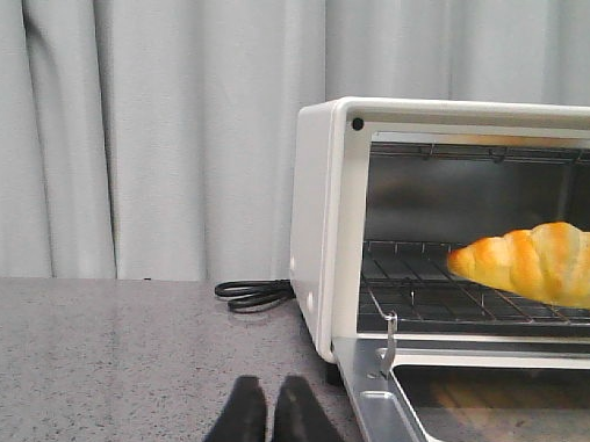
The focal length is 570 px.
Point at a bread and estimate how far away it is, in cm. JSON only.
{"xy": [554, 263], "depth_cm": 36.6}
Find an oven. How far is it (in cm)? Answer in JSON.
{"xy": [495, 397], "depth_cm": 41.2}
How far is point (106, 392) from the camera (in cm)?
40.2
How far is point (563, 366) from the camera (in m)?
0.381
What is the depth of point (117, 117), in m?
0.644
